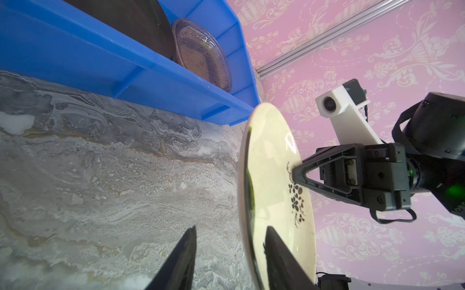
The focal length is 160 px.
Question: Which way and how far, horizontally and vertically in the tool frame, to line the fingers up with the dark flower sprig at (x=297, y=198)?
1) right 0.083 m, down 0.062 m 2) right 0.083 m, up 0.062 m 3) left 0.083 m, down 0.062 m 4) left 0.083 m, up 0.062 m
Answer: 1

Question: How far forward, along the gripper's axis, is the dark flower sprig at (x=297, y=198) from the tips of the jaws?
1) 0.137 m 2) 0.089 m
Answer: 2

